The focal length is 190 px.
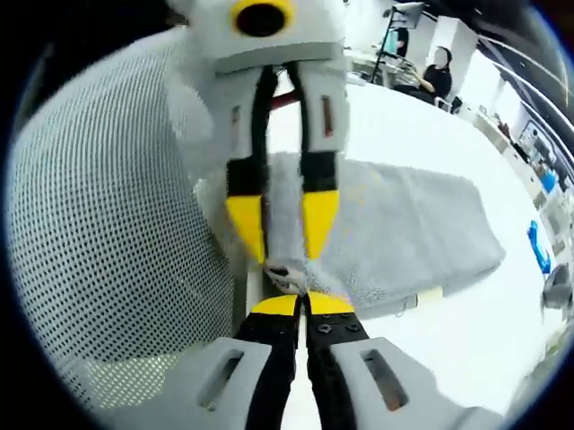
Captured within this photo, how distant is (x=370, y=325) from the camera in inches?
5.12

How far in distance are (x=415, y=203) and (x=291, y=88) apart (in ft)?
1.423

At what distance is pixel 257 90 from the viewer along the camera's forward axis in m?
0.100

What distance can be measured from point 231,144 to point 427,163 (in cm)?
33.7

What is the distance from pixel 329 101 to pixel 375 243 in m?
0.140

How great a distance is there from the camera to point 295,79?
10.0 centimetres

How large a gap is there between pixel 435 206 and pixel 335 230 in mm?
165

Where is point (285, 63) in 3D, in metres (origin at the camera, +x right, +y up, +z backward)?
(-0.007, 0.091, -0.092)

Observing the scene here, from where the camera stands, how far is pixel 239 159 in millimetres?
111

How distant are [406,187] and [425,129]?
0.312 m

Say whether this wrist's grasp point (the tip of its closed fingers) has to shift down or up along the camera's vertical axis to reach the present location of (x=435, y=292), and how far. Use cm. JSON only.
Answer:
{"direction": "down", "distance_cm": 3.3}

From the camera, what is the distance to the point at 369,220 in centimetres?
19.5

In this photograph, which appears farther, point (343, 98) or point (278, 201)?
point (278, 201)

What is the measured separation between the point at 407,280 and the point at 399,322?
44mm

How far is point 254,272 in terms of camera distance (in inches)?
6.11

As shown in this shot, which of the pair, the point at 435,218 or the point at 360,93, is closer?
the point at 435,218

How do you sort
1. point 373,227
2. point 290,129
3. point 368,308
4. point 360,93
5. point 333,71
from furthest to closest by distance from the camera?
1. point 360,93
2. point 290,129
3. point 373,227
4. point 368,308
5. point 333,71

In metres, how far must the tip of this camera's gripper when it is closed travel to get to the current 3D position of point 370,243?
0.083

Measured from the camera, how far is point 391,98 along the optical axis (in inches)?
20.31

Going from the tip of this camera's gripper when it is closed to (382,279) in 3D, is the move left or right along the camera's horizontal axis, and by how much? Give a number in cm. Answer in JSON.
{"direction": "right", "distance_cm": 6.8}

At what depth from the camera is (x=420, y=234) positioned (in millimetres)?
189

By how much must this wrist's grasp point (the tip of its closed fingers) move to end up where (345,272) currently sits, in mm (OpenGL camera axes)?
(32, -2, -30)

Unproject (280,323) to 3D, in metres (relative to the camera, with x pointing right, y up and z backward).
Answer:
(-0.008, -0.052, -0.073)

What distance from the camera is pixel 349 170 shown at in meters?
0.241

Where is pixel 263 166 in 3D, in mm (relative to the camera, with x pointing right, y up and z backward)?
(-21, 27, -115)

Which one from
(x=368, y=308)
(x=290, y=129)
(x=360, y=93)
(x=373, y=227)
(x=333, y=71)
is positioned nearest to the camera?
(x=333, y=71)

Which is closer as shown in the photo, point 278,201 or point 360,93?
point 278,201
